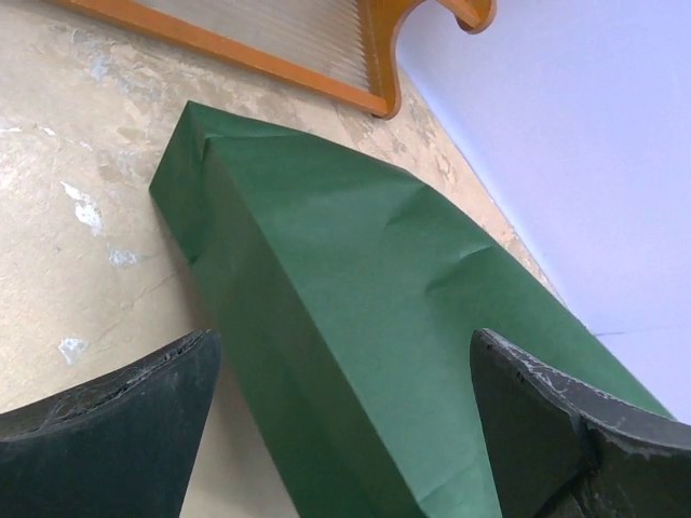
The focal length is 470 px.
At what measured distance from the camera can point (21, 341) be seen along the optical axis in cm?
28.7

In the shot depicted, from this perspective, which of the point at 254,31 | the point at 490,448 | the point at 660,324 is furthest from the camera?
the point at 660,324

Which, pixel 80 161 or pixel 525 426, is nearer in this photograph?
pixel 525 426

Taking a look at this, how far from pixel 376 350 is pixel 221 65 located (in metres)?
0.323

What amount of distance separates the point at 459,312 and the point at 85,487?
0.722 ft

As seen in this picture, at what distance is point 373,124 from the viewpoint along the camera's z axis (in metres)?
0.572

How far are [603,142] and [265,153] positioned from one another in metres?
0.538

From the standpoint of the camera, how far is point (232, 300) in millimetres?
275

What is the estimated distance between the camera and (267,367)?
252 mm

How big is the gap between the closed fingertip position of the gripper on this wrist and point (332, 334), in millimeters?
88

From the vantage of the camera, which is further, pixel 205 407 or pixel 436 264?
pixel 436 264

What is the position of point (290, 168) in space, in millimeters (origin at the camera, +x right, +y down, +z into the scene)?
(-35, -59, 306)

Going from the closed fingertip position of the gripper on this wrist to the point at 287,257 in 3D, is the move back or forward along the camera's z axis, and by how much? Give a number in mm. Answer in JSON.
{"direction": "forward", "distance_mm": 108}

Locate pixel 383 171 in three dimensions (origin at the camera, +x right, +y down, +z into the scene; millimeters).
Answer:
(29, -65, 343)

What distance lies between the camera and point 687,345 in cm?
82.8

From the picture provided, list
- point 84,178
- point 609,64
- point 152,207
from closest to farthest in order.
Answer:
point 84,178
point 152,207
point 609,64

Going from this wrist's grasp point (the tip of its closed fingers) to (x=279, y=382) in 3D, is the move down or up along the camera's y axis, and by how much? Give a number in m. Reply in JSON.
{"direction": "down", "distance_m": 0.039}

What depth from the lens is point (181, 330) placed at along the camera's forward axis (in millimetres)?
356

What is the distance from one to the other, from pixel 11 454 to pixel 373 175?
0.958 ft

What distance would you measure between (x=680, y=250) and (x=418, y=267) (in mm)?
658

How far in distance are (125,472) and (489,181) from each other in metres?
0.750

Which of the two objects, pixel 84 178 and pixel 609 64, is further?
pixel 609 64

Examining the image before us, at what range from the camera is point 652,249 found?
74.2cm

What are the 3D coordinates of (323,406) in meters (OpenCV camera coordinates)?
(-0.010, 0.071, 0.225)

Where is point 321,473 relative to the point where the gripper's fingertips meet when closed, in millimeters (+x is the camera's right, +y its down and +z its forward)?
(-11, 76, 71)

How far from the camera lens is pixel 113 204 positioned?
0.341m

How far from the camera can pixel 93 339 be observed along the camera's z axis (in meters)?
0.314
